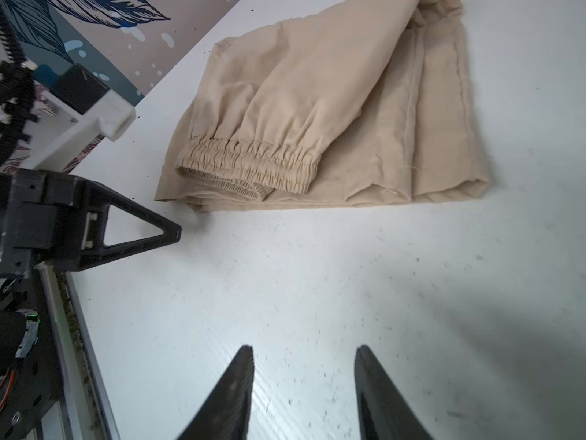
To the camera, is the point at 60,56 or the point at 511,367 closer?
the point at 511,367

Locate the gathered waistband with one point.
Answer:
(247, 160)

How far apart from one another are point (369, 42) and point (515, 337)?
24.6 cm

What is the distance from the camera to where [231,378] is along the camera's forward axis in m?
0.076

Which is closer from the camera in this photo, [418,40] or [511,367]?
[511,367]

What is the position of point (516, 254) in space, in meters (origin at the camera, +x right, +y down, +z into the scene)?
(0.158, 0.023, 0.166)

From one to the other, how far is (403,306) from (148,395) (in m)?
0.235

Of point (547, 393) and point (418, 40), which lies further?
point (418, 40)

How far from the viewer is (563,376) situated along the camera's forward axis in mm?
136

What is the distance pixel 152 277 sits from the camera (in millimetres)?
287

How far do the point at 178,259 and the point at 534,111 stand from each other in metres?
0.367

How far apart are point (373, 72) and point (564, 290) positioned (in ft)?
0.682

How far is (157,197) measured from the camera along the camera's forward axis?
0.308 metres

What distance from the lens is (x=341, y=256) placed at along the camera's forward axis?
21.3cm

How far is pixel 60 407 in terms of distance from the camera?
0.260 meters

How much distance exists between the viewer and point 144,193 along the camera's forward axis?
0.356 metres

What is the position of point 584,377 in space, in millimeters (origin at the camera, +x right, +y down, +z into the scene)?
(165, 83, 132)

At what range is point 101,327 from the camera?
286 millimetres
